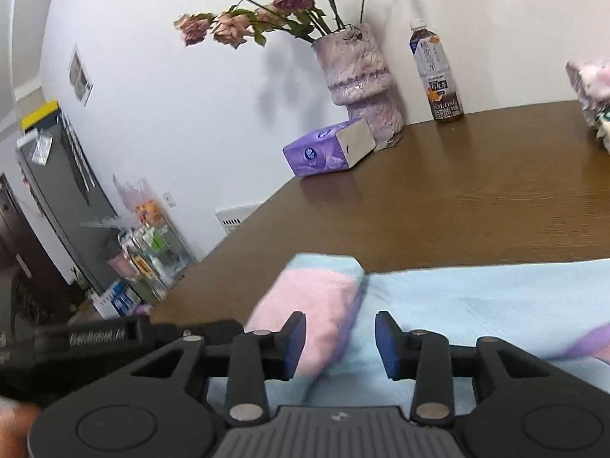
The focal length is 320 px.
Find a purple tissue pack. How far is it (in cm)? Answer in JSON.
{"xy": [338, 146], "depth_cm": 50.5}
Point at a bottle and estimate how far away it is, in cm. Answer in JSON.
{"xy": [426, 45], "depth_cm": 48.6}
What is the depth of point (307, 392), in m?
0.176
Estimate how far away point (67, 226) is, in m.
1.852
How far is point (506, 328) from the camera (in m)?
0.159
